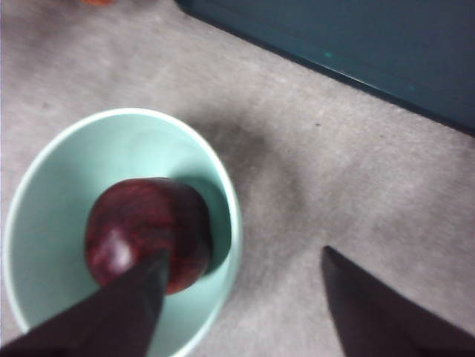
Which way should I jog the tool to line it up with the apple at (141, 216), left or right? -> left
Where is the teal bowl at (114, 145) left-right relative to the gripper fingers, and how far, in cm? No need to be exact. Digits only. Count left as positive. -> 7
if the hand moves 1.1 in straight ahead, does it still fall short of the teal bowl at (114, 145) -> yes
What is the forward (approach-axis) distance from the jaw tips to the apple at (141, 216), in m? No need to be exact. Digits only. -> 0.03
